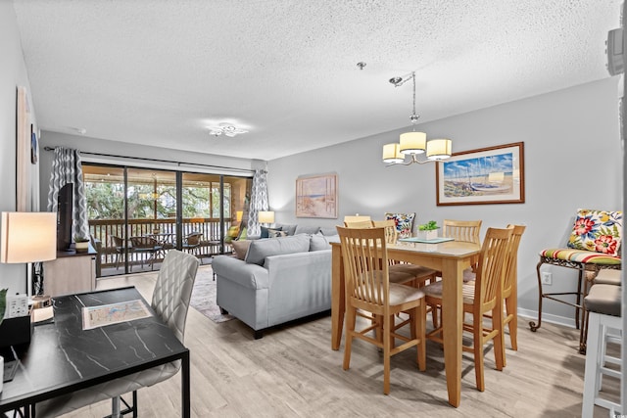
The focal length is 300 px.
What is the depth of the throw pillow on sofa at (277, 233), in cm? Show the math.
Endpoints: (268, 234), (286, 234)
Actual span ≈ 35.8 cm
Span in pixels = 286 − 268 = 18 px
Depth = focal length × actual span / span in pixels = 300 × 35.8 / 18 = 596.7 cm
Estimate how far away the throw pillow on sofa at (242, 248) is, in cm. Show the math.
Endpoints: (241, 240), (241, 260)
Actual span ≈ 23.2 cm
Span in pixels = 260 − 240 = 20 px
Depth = focal length × actual span / span in pixels = 300 × 23.2 / 20 = 348.0 cm
